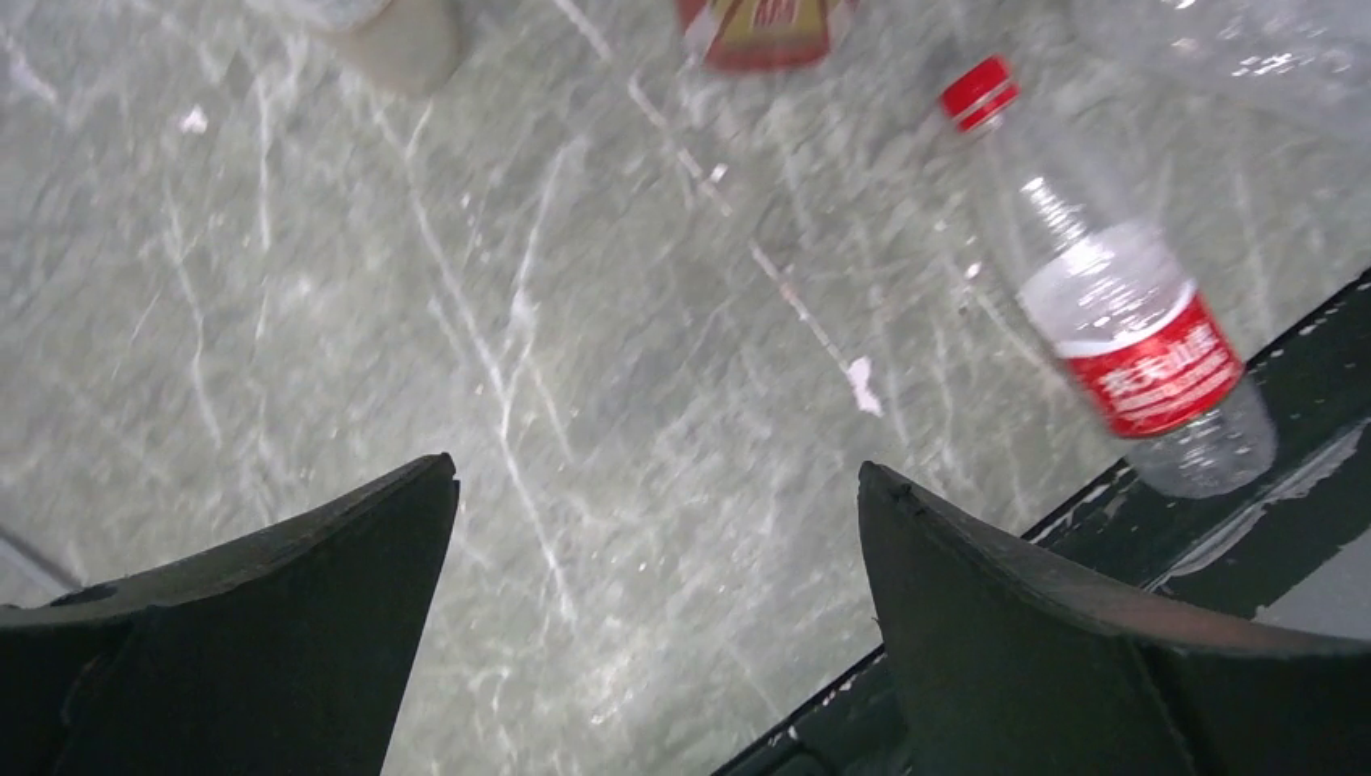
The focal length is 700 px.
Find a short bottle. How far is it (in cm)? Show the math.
Position in the image: (1111, 299)
Opposite edges: (957, 79), (1242, 485)
Size in pixels = √((1242 − 957)² + (485 − 79)²) = 496 px
Physical size ≈ 23.9 cm
Distance = focal length × physical size ÷ size in pixels = 700 × 23.9 ÷ 496 = 33.7 cm
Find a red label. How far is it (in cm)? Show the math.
Position in the image: (1168, 375)
Opposite edges: (1143, 341), (1184, 424)
Size in pixels = √((1184 − 1143)² + (424 − 341)²) = 93 px
Physical size ≈ 4.4 cm
Distance = focal length × physical size ÷ size in pixels = 700 × 4.4 ÷ 93 = 33.1 cm
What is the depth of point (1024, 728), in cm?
7.8
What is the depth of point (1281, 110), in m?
0.36
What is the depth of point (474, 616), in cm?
37.1
